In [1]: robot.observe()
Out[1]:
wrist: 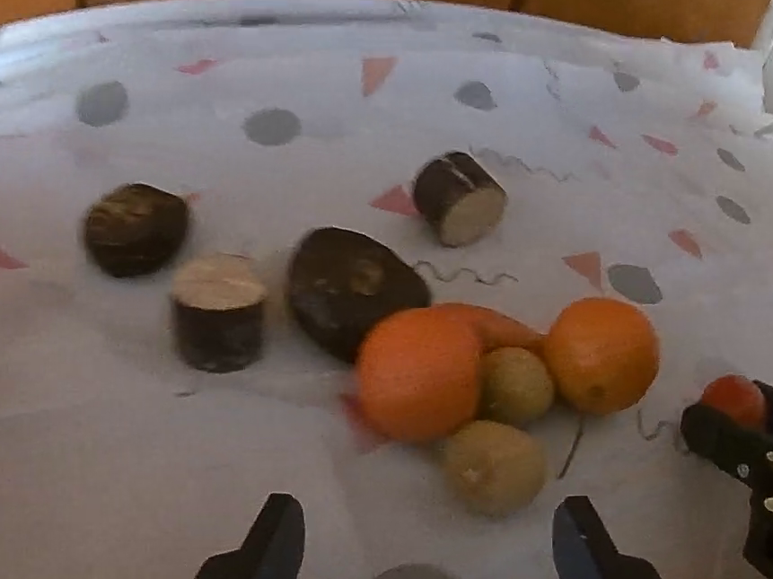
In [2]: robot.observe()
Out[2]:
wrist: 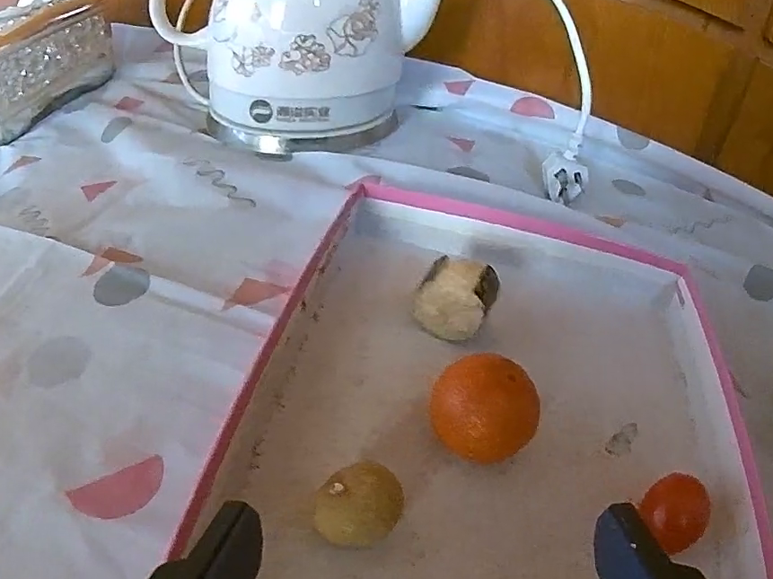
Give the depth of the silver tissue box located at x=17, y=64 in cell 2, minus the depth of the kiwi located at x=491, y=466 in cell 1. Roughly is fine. 172mm
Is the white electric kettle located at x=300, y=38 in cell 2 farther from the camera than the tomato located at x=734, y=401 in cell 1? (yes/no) Yes
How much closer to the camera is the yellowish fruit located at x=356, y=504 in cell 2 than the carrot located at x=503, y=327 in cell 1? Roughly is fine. 31mm
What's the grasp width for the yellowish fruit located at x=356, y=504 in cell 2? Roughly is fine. 29mm
